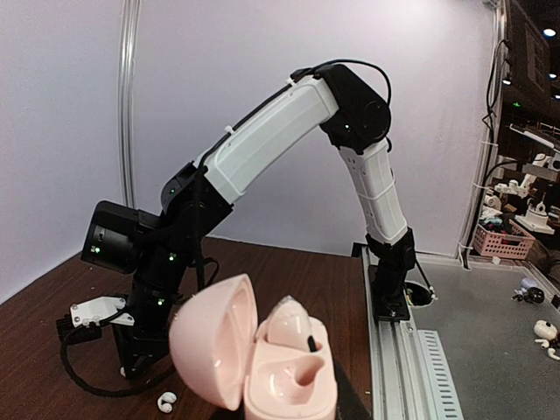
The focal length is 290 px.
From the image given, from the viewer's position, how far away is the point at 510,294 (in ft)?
1.822

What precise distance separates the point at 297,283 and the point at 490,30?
0.789 metres

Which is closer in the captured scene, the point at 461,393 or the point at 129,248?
the point at 129,248

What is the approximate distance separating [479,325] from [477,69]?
1.955ft

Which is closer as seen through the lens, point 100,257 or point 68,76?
point 100,257

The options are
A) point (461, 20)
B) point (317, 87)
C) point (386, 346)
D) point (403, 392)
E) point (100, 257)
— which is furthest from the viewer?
point (461, 20)

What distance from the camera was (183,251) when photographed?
0.998 feet

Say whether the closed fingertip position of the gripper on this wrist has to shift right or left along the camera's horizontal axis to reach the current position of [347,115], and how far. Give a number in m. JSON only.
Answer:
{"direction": "right", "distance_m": 0.073}

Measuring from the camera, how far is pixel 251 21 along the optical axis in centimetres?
63.6

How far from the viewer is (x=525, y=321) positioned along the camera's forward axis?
45.8 centimetres

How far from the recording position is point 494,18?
1.626 feet

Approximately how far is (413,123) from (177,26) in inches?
27.26

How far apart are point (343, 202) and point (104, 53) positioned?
796 mm

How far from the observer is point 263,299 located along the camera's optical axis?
0.539 meters

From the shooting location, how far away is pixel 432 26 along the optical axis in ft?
1.815

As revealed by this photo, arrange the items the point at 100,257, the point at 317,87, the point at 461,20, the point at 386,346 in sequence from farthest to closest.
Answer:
the point at 461,20 → the point at 386,346 → the point at 317,87 → the point at 100,257

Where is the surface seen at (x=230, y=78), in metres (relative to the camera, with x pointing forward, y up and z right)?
(0.697, 0.366, -0.148)

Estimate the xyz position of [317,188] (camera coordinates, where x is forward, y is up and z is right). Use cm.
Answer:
(75.1, 7.8, 7.6)

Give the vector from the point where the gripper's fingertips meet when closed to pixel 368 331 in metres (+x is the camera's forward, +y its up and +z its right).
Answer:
(0.373, -0.139, 0.138)

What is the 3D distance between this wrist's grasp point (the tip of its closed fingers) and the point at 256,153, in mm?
253

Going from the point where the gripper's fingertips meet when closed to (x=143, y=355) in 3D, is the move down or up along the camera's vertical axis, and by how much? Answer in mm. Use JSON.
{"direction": "down", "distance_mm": 127}

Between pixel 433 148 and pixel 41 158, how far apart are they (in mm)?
945

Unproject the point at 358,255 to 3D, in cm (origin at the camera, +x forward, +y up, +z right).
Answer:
(79.4, -9.9, 19.5)

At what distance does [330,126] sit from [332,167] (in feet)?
1.107

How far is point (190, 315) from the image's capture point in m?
0.062

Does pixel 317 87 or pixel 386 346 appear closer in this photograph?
pixel 317 87

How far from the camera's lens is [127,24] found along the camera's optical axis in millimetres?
665
